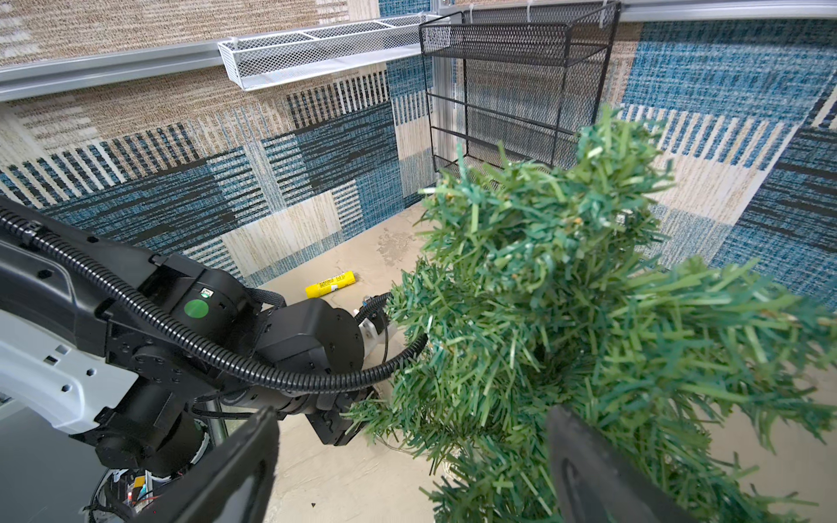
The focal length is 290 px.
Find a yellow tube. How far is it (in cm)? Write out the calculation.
Pixel: (338, 282)
Edge pixels: (306, 294), (354, 276)
Span in pixels = √((354 − 306)² + (294 − 276)²) = 51 px
Actual span ≈ 10.0 cm
Depth = focal length × actual span ÷ span in pixels = 290 × 10.0 ÷ 51 = 56.9 cm
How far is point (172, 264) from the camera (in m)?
0.229
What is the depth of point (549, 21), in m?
0.505
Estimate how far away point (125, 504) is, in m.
0.353
